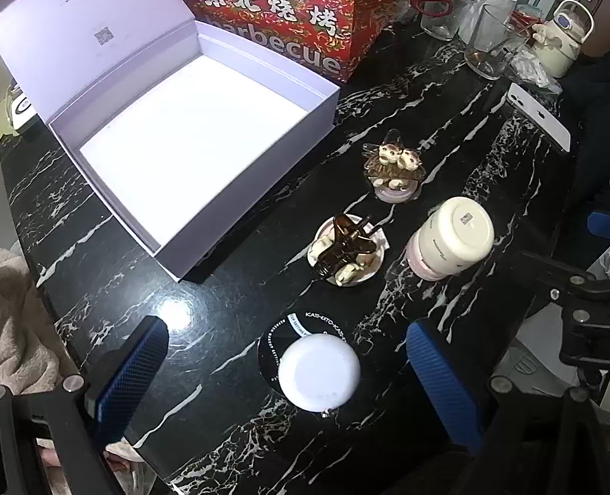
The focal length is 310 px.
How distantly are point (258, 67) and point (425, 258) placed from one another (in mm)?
267

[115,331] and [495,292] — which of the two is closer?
[115,331]

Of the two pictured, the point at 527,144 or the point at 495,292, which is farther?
the point at 527,144

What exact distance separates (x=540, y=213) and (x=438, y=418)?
27.5cm

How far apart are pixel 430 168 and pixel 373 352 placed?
0.659ft

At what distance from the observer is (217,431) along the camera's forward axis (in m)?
0.211

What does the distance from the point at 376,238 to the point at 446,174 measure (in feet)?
0.428

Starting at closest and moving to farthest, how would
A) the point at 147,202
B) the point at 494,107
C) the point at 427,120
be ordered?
the point at 147,202 < the point at 427,120 < the point at 494,107

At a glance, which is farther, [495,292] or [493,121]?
[493,121]

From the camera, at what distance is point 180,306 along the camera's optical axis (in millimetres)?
242

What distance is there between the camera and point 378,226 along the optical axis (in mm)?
282

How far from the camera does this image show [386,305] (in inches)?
10.16

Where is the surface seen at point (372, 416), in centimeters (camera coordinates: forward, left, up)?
(22.5, -5.7, -13.9)

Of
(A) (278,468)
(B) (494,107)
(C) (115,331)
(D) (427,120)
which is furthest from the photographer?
(B) (494,107)

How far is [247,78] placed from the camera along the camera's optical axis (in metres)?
0.330

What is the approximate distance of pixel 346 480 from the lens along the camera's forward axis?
20.4cm

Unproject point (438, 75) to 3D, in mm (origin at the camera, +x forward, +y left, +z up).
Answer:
(374, -199, 247)

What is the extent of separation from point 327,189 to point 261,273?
0.101 meters

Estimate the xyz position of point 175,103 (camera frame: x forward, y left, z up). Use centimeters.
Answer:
(30.9, 14.9, 16.6)

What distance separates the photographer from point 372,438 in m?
0.218

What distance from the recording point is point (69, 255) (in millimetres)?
244

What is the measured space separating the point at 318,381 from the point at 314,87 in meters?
0.261

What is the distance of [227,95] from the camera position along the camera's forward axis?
0.318 meters
